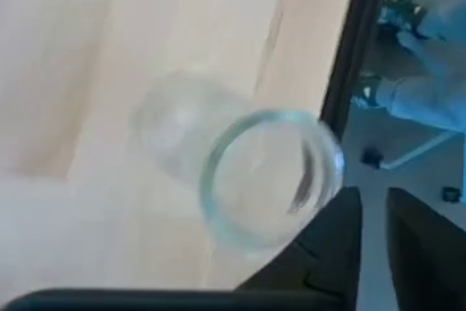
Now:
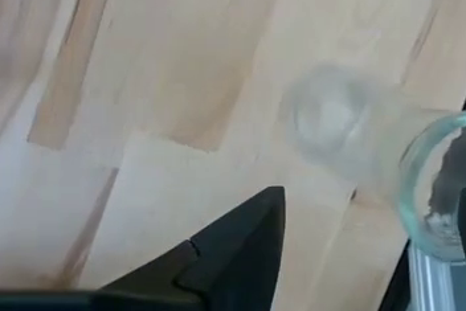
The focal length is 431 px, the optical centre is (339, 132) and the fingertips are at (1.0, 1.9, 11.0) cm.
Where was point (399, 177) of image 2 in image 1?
[200, 177]
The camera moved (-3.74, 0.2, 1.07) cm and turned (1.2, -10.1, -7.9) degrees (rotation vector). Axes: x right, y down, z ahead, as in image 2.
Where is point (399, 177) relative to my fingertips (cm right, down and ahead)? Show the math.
Same point in image 1: (200, 177)
Lens distortion: small
Corrected for the turn = (200, 177) rotated by (-1.2, 10.1, 7.9) degrees = (275, 170)
Shift in x = 275 - 399 = -124 px
Pixels from centre = 275 - 339 = -64 px
Depth = (focal length * move right - pixels from centre * move ahead) / shift = (431 * (-3.74) - (-64) * 1.07) / (-124) = (-1611.94 - (-68.48)) / (-124) = -1543.46 / (-124) = 12.4 cm
Right of the camera = (x - centre x) * depth / focal length = (399 - 339) * 12.4 / 431 = 1.7 cm
Down from the camera = (y - centre y) * depth / focal length = (177 - 132) * 12.4 / 431 = 1.3 cm
From the fingertips = (right, down, depth) - fingertips = (1.7, 1.3, 12.4) - (1.0, 1.9, 11.0) = (0.7, -0.6, 1.4) cm
Between the fingers? no
